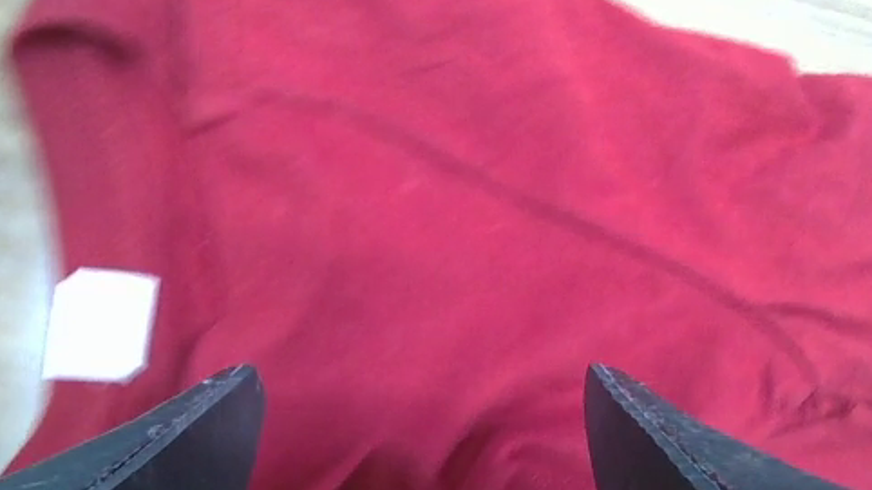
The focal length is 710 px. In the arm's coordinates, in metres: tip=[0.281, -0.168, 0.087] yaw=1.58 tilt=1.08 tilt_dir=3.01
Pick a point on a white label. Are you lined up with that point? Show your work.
White label: pixel (102, 324)
Spot straight below the gripper: (375, 396)
Error right in the image ≈ -0.075 m
Error up in the image ≈ 0.018 m
Image right, in the arm's axes = (cos(yaw), sin(yaw)) = (cos(1.58), sin(1.58)) = (-0.009, 1.000)
Image up, in the arm's axes = (-sin(yaw), cos(yaw)) = (-1.000, -0.009)
Move = error right × image right + error up × image up = -0.075 × (-0.009, 1.000) + 0.018 × (-1.000, -0.009) = (-0.017, -0.075) m
Goal = tip + move = (0.281, -0.168) + (-0.017, -0.075) = (0.264, -0.243) m
Distance to move = √((-0.017)² + (-0.075)²) = 0.077 m
Lined up (within 0.02 m)? 0.077 ≥ 0.02, so no
